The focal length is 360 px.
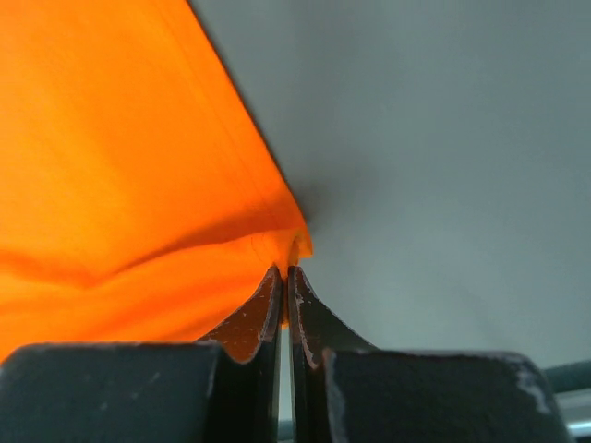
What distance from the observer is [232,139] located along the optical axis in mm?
176

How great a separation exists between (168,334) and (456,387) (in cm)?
20.8

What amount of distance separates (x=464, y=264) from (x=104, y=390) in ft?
0.570

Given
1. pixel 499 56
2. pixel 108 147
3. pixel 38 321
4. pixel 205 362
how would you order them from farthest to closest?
pixel 38 321 → pixel 108 147 → pixel 499 56 → pixel 205 362

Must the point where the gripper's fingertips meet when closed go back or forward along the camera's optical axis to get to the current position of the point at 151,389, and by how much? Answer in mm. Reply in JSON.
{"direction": "back", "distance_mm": 118}

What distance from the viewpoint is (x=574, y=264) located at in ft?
0.528

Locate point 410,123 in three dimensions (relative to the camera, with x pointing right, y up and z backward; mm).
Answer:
(49, 43, -154)

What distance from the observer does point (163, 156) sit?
18.4 cm

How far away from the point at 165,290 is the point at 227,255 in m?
0.045

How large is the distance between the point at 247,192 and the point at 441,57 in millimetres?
104

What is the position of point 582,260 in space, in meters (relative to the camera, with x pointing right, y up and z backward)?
(0.128, -0.016, -0.160)

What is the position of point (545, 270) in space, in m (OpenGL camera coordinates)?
(0.116, -0.021, -0.166)

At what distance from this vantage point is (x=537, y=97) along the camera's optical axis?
139mm

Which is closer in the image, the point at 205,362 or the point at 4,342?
the point at 205,362

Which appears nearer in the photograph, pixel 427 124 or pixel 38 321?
pixel 427 124

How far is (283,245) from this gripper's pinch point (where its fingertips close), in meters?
0.025

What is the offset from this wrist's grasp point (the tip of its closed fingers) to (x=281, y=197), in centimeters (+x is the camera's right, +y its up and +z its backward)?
(-0.3, 3.4, -3.1)

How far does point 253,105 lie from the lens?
167 mm

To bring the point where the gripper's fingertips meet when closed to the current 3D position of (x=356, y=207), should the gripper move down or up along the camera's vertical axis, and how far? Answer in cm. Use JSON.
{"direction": "up", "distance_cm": 2.9}

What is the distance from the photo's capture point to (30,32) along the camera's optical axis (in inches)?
6.83

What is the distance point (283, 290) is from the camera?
0.116 metres

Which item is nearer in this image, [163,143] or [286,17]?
[286,17]

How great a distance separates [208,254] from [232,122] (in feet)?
0.228

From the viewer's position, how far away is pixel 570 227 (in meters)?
0.155

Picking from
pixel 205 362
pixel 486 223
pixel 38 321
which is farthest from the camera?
pixel 38 321

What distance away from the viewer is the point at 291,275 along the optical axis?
5.09 inches
